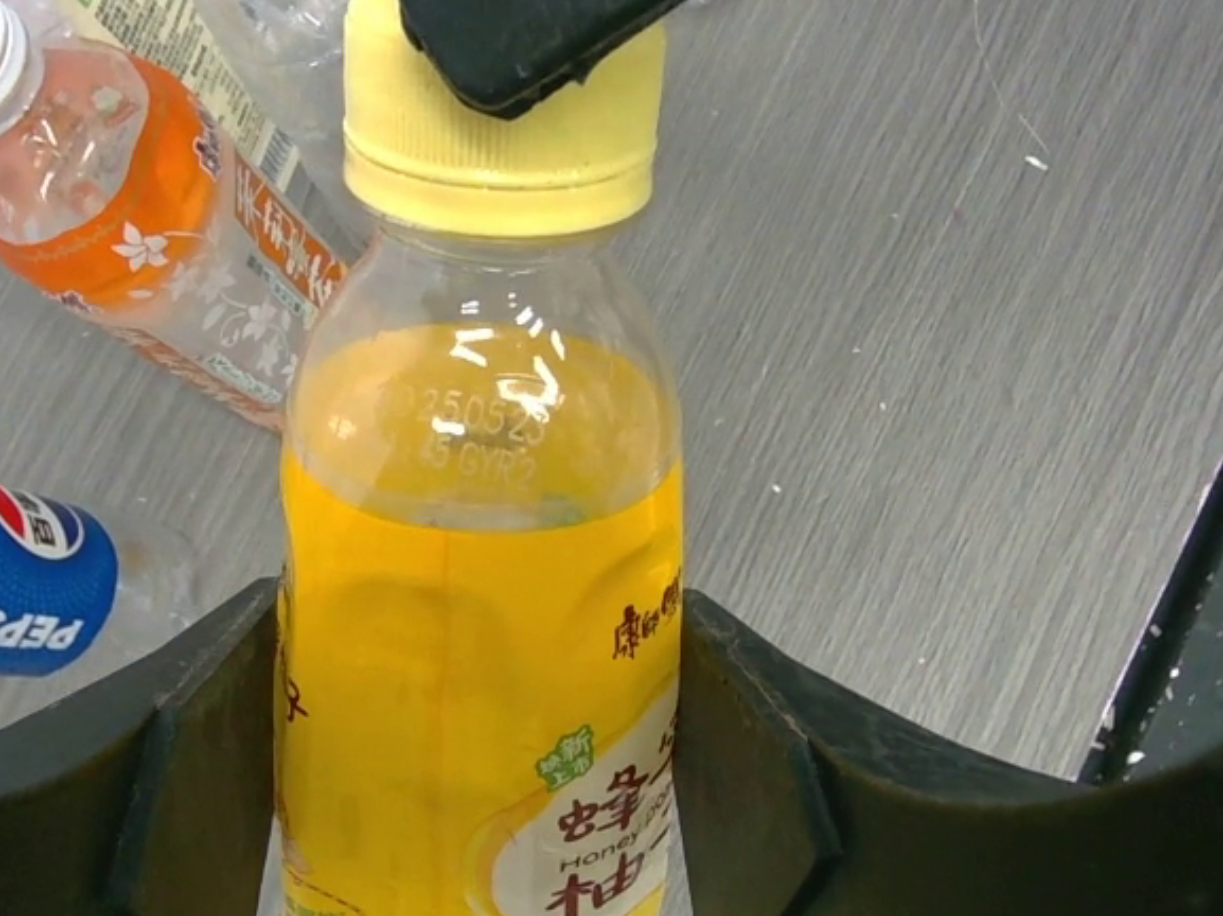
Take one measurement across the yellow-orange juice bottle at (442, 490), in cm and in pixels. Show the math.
Actual size ~ 4.7 cm
Edges: (282, 488), (680, 495)
Size in the image = sqrt((680 - 282)**2 + (495 - 488)**2) = 398 px
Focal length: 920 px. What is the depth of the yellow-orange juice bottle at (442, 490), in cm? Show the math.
Distance from the camera = focal length * actual size / size in the image = 920 * 4.7 / 398 = 10.9 cm
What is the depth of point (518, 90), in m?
0.07
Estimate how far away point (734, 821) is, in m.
0.10
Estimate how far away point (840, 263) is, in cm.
35.2
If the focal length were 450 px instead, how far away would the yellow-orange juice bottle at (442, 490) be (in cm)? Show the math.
Distance from the camera = focal length * actual size / size in the image = 450 * 4.7 / 398 = 5.3 cm
